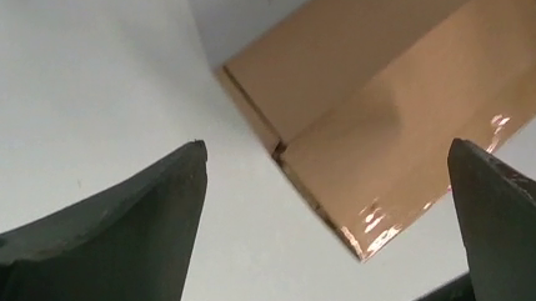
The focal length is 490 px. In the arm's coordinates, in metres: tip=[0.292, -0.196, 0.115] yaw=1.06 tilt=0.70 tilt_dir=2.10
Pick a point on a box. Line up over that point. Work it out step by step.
Box: at (425, 50)
Spot straight below the gripper: (314, 129)
Offset right in the picture: about 0.040 m
Offset up in the picture: about 0.022 m
Picture right, in the arm's axes = (cos(yaw), sin(yaw)) = (cos(1.06), sin(1.06)) = (0.489, 0.872)
Picture up, in the arm's axes = (-sin(yaw), cos(yaw)) = (-0.872, 0.489)
Move = offset right * picture right + offset up * picture up = 0.040 * (0.489, 0.872) + 0.022 * (-0.872, 0.489) = (0.000, 0.046) m
Target = tip + move = (0.292, -0.196) + (0.000, 0.046) = (0.292, -0.150) m
Length of the move = sqrt(0.000^2 + 0.046^2) = 0.046 m
Lined up already (within 0.02 m)? 0.046 >= 0.02, so no
